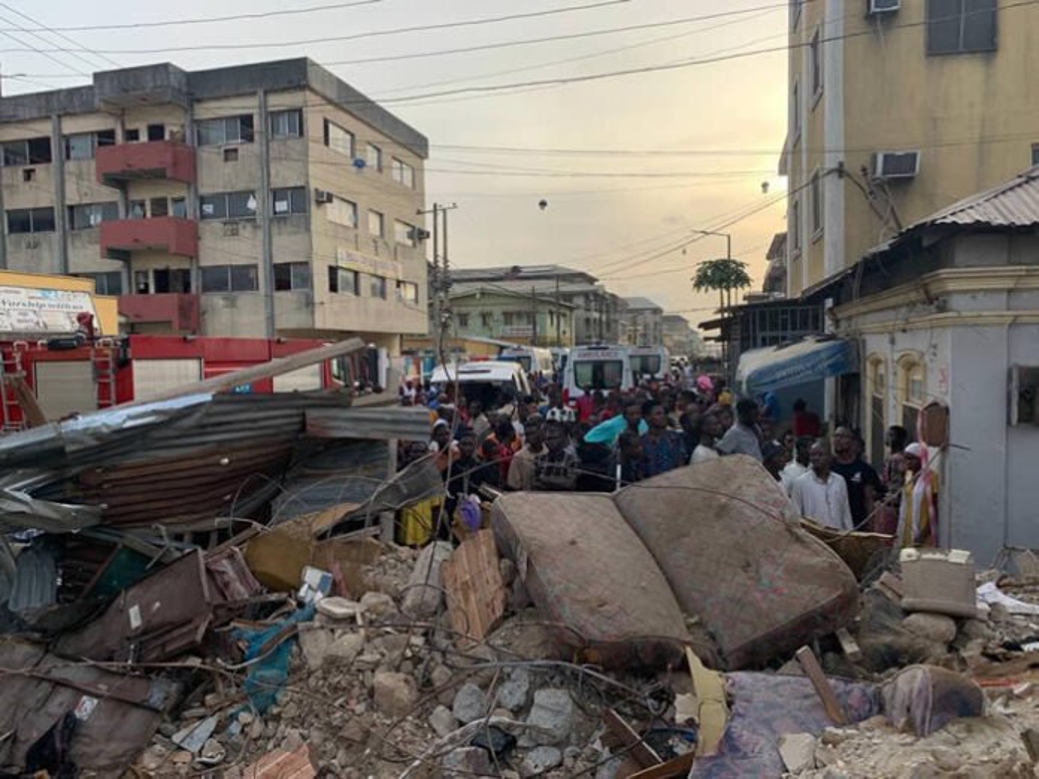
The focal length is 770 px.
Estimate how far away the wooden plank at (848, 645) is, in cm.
401.2
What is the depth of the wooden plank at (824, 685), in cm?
339.5
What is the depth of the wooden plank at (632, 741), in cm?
354.9
